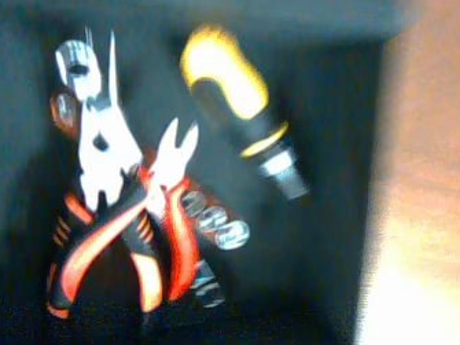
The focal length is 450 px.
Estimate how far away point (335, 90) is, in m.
0.25
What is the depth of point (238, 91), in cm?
22.9
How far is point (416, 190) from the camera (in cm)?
33.7
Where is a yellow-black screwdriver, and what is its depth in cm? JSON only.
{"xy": [223, 77], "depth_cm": 22.5}
